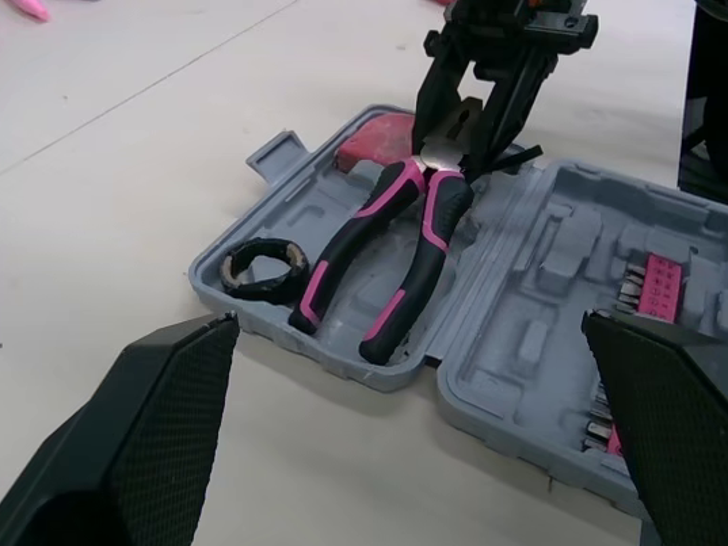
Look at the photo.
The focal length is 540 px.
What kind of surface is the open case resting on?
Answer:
A plain, off-white flat surface
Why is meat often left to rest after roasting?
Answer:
Resting lets the juices settle back into the meat so that less runs out when it is cut.
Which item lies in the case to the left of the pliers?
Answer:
A roll of black tape
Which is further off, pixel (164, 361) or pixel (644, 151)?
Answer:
Pixel (644, 151).
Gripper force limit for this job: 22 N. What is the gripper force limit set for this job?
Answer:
22 N
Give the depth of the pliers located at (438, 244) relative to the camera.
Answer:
9.3 inches.
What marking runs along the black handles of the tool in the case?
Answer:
Pink stripes
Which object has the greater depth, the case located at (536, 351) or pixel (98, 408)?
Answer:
The case located at (536, 351).
